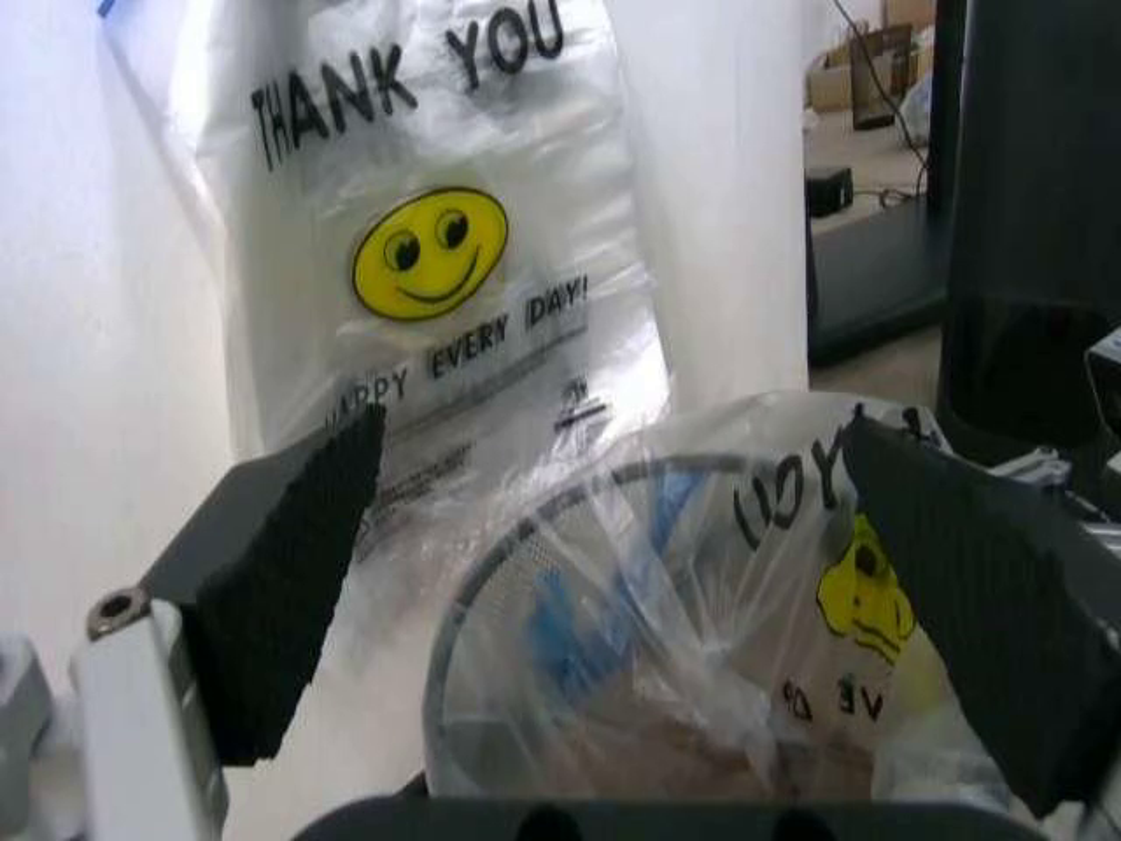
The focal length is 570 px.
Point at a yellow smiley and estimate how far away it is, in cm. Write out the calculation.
Location: (426, 258)
Edge pixels: (358, 291), (505, 218)
Size in pixels = sqrt((505 - 358)**2 + (291 - 218)**2) = 164 px
Physical size ~ 10.6 cm
Depth = focal length * physical size / size in pixels = 570 * 10.6 / 164 = 36.8 cm
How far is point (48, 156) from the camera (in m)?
0.298
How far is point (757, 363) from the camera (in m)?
0.683
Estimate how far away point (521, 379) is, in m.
0.436
